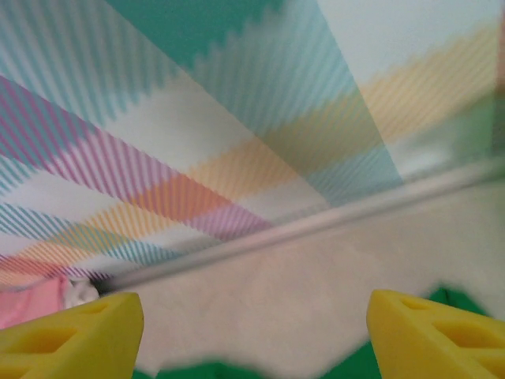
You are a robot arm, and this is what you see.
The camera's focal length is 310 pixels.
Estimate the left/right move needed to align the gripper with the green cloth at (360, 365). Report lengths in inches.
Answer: right: 4.3 inches
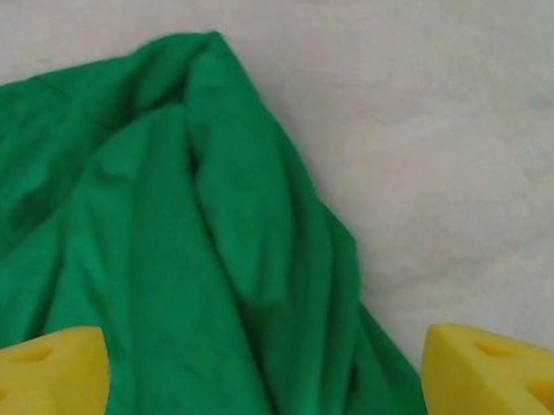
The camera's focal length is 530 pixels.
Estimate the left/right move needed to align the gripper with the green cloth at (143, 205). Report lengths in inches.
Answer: left: 2.1 inches
